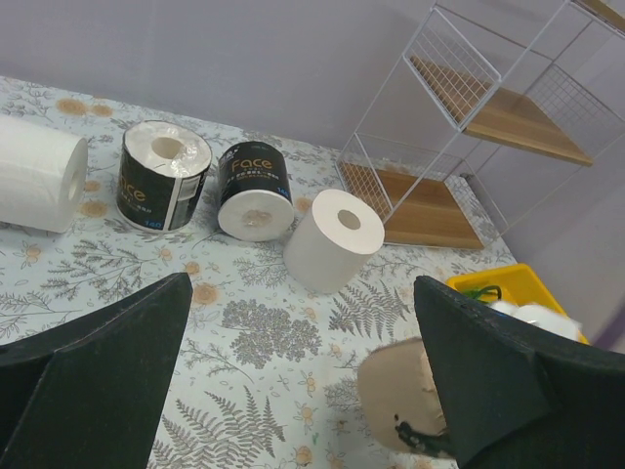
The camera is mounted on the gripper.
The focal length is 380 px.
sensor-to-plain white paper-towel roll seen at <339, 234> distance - 19.1 inches.
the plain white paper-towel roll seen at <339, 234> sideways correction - Right by 1.7 inches.
